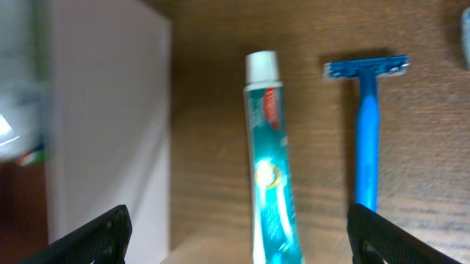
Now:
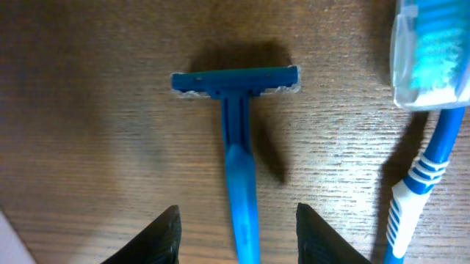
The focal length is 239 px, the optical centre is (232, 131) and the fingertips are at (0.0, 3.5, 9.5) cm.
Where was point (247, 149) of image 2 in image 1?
[376, 101]
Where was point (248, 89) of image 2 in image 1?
[376, 68]
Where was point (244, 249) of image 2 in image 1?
[365, 194]
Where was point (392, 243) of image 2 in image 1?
out of view
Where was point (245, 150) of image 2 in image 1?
[375, 100]
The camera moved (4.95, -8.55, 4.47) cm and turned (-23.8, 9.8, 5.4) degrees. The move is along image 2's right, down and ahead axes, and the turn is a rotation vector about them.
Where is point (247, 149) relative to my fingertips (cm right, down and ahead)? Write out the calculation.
Match in image 1: (376, 101)
Lens distortion: small
Corrected for the turn = (376, 101) rotated by (23.8, -9.8, -5.4) degrees = (334, -18)
Parallax in y = -18 − 149 = -167 px
Pixels from centre = -18 − 131 = -149 px
Depth = (focal length × move down − pixels from centre × move ahead) / parallax = (239 × (-8.55) − (-149) × 4.47) / (-167) = (-2043.45 − (-666.03)) / (-167) = -1377.42 / (-167) = 8.2 cm
Right of the camera = (x − centre x) × depth / focal length = (247 − 232) × 8.2 / 239 = 0.5 cm
Down from the camera = (y − centre y) × depth / focal length = (149 − 131) × 8.2 / 239 = 0.6 cm
From the fingertips = (right, down, depth) − fingertips = (0.5, 0.6, 8.2) − (0.0, 3.5, 9.5) = (0.5, -2.9, -1.3) cm
Is that point where the fingertips would close? no
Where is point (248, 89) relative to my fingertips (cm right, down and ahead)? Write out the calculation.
Match in image 1: (376, 68)
Lens distortion: small
Corrected for the turn = (376, 68) rotated by (23.8, -9.8, -5.4) degrees = (338, -61)
Parallax in y = -61 − 89 = -150 px
Pixels from centre = -61 − 131 = -192 px
Depth = (focal length × move down − pixels from centre × move ahead) / parallax = (239 × (-8.55) − (-192) × 4.47) / (-150) = (-2043.45 − (-858.24)) / (-150) = -1185.21 / (-150) = 7.9 cm
Right of the camera = (x − centre x) × depth / focal length = (248 − 232) × 7.9 / 239 = 0.5 cm
Down from the camera = (y − centre y) × depth / focal length = (89 − 131) × 7.9 / 239 = -1.4 cm
From the fingertips = (right, down, depth) − fingertips = (0.5, -1.4, 7.9) − (0.0, 3.5, 9.5) = (0.5, -4.9, -1.6) cm
Is that point where the fingertips would close? no
